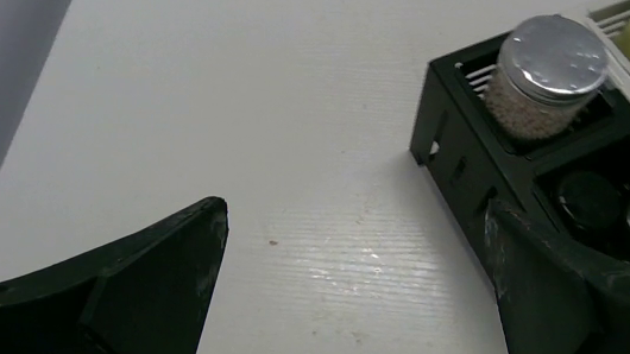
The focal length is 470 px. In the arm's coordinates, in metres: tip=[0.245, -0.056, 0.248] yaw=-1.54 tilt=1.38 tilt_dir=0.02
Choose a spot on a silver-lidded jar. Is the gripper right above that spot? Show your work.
Silver-lidded jar: at (552, 68)
Spot straight below the gripper: (345, 324)
Offset right in the image ≈ 0.108 m
Offset up in the image ≈ 0.110 m
Image right, in the arm's axes = (cos(yaw), sin(yaw)) = (cos(-1.54), sin(-1.54)) = (0.031, -1.000)
Image up, in the arm's axes = (-sin(yaw), cos(yaw)) = (1.000, 0.031)
Move = offset right × image right + offset up × image up = 0.108 × (0.031, -1.000) + 0.110 × (1.000, 0.031) = (0.113, -0.105) m
Target = tip + move = (0.245, -0.056) + (0.113, -0.105) = (0.358, -0.161) m
Distance to move = √(0.113² + (-0.105)²) = 0.154 m
Lined up (within 0.02 m)? 0.154 ≥ 0.02, so no
